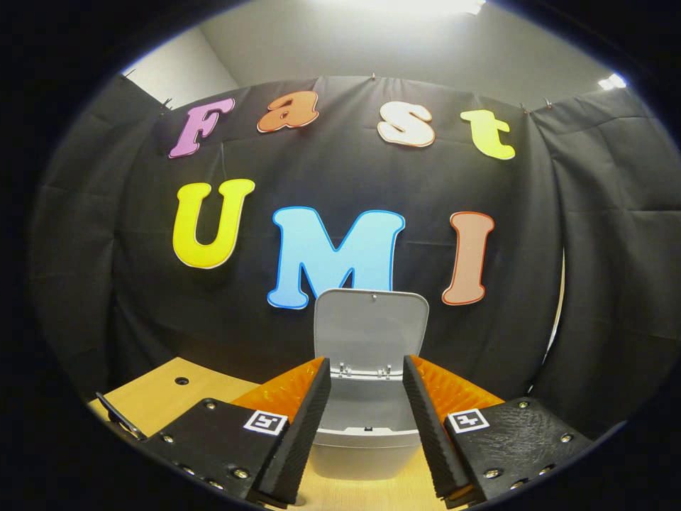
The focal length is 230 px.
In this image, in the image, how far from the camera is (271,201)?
0.578 m

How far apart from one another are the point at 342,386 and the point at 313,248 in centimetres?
36.1

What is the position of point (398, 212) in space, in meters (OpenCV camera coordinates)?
(0.144, -0.124, 0.550)

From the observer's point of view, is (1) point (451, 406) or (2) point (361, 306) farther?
(2) point (361, 306)

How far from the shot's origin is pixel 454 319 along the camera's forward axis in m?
0.552

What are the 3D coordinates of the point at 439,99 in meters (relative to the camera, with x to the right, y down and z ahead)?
(0.340, -0.665, 0.591)

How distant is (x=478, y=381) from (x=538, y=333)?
0.895 feet

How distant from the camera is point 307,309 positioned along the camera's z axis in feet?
1.859

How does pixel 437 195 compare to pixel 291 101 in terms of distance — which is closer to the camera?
pixel 437 195

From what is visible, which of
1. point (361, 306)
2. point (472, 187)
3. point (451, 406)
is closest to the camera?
point (451, 406)

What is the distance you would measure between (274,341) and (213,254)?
32.4 centimetres

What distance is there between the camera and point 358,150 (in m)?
0.578

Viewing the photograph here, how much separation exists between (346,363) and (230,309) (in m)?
0.401

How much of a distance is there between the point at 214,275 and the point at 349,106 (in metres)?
0.731

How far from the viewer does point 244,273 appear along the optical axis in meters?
0.581

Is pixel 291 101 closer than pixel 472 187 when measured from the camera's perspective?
No

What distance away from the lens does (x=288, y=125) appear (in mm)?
605

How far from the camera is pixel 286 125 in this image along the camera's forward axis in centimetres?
60.6

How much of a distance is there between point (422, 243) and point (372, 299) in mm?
276

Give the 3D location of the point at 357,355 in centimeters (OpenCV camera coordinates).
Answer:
(2.7, 20.1, 36.8)

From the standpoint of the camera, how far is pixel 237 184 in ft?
1.913

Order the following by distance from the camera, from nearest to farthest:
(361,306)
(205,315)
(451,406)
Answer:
(451,406)
(361,306)
(205,315)

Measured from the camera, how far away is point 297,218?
56.3cm
